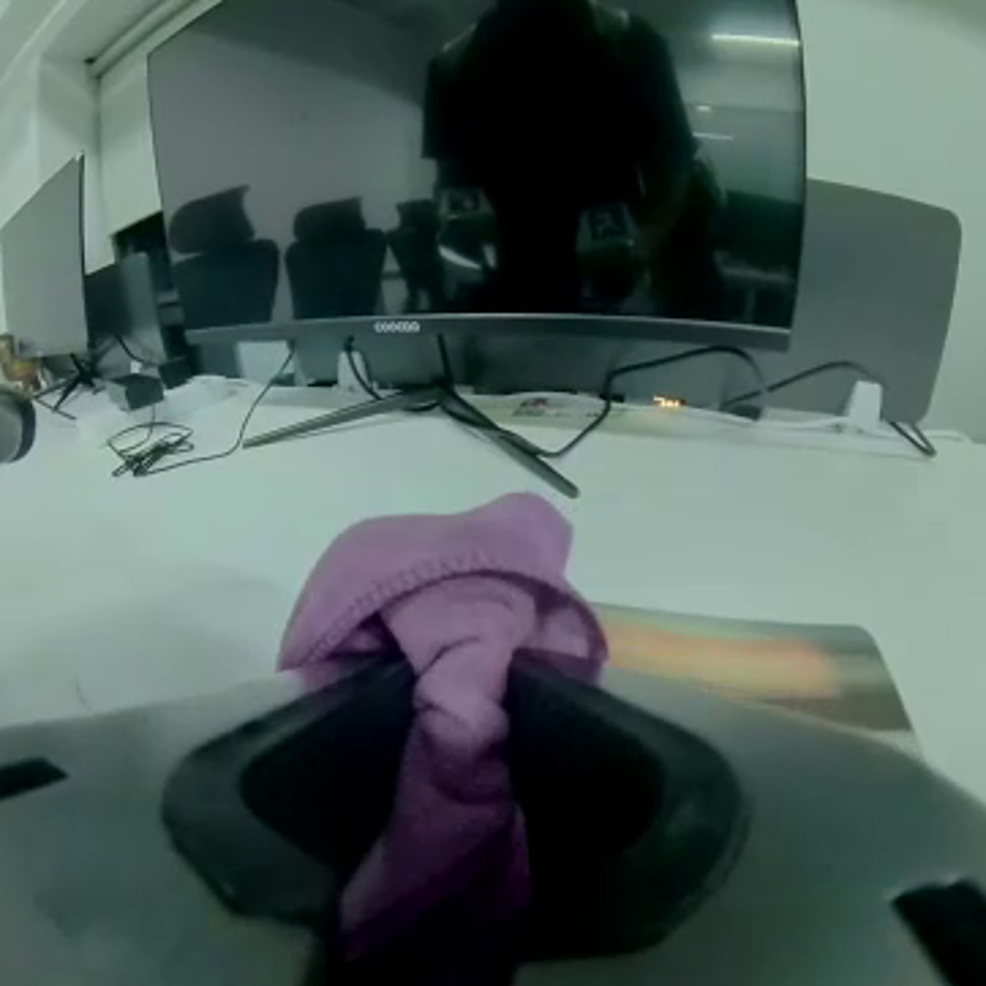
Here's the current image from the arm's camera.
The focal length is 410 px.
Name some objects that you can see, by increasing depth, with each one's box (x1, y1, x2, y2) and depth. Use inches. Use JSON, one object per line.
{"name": "mouse pad", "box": [591, 602, 912, 735], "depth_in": 4.8}
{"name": "black cable", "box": [106, 406, 193, 477], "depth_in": 16.3}

